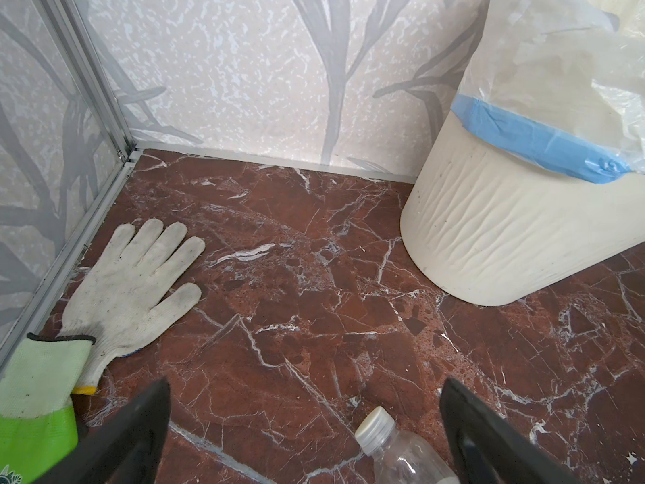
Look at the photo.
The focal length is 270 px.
### camera to the pale-capped bottle at 392,450 distance pls
Round it.
That's 26 cm.

### I want to know how far the spot at 231,407 is from the spot at 399,64. Round it.
That's roughly 49 cm.

### How far is the spot at 25,40 from the pale-capped bottle at 392,450? Round it.
Estimated: 60 cm.

### How far from the spot at 336,163 is the spot at 449,262? Round it.
About 29 cm apart.

### Quick one: how much further out is the spot at 336,163 than the spot at 149,326? Round it.
Estimated 25 cm.

